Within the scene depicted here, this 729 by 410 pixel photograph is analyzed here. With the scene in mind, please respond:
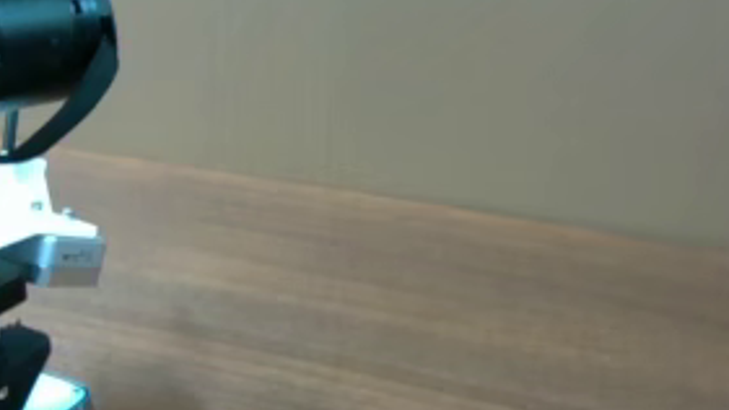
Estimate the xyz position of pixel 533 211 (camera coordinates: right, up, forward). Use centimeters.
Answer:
(12.7, -0.5, 63.9)

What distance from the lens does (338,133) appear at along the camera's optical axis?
0.66 m

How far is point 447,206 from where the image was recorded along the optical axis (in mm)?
648

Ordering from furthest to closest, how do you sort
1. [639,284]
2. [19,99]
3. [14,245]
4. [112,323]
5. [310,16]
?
[310,16], [639,284], [112,323], [14,245], [19,99]

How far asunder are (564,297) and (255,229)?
0.712 ft

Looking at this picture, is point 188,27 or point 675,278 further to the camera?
point 188,27

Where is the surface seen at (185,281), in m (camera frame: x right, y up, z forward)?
(-0.112, -0.048, 0.526)

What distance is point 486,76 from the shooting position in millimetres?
609

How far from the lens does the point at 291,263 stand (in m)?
0.55

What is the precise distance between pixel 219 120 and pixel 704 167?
0.37m

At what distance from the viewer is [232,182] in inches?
26.57

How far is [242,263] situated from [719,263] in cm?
32.5

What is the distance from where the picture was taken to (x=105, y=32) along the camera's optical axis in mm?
322

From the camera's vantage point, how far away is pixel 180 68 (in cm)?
67.4

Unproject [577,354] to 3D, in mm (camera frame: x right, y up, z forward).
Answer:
(119, -83, 471)

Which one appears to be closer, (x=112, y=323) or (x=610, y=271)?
(x=112, y=323)

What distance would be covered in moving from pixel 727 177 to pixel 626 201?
0.07 meters

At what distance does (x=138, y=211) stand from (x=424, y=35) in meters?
0.24

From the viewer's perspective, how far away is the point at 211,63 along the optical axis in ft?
2.18

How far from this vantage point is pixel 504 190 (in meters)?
0.64

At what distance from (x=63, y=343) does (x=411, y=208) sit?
28.1 centimetres

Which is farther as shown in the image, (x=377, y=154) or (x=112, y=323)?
(x=377, y=154)

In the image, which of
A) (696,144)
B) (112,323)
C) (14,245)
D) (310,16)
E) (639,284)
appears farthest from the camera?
(310,16)
